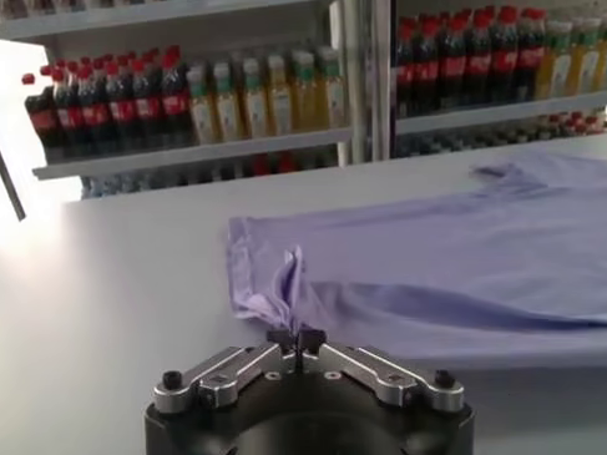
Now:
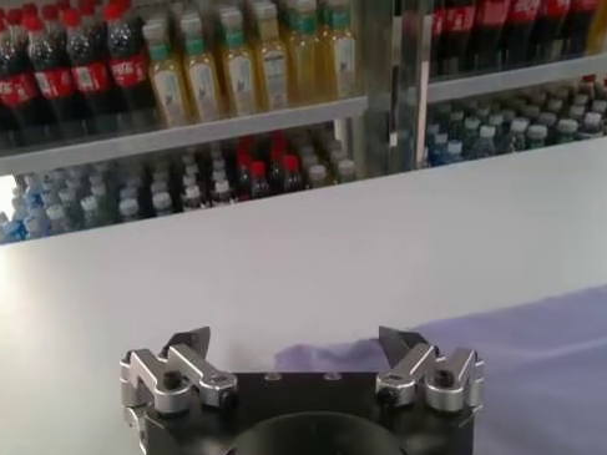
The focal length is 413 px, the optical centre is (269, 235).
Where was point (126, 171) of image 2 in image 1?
[167, 179]
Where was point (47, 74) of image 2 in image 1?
[118, 103]
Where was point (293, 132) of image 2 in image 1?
[300, 155]
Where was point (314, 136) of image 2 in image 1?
[318, 158]
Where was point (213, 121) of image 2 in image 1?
[234, 141]
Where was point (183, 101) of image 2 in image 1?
[213, 126]
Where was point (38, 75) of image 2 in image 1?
[111, 104]
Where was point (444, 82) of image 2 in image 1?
[414, 118]
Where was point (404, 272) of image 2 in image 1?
[303, 208]
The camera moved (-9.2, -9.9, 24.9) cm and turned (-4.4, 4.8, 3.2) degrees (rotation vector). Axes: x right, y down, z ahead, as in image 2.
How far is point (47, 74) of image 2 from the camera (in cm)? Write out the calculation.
Same point in image 1: (118, 103)
Lens distortion: small
Corrected for the turn = (118, 103) rotated by (4.4, -4.8, -3.2) degrees = (64, 72)
Disparity in x = 64 − 47 = 17 px
Pixels from centre = 64 − 269 = -205 px
Depth = (focal length × move right − pixels from centre × move ahead) / disparity = (413 × (-9.2) − (-205) × 24.9) / 17 = (-3799.6 − (-5104.5)) / 17 = 1304.9 / 17 = 76.8 cm
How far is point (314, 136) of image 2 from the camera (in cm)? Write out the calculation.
Same point in image 1: (318, 158)
Lens distortion: small
Corrected for the turn = (318, 158) rotated by (4.4, -4.8, -3.2) degrees = (278, 124)
Disparity in x = 278 − 314 = -36 px
Pixels from centre = 278 − 269 = 9 px
Depth = (focal length × move right − pixels from centre × move ahead) / disparity = (413 × (-9.2) − 9 × 24.9) / (-36) = (-3799.6 − 224.1) / (-36) = -4023.7 / (-36) = 111.8 cm
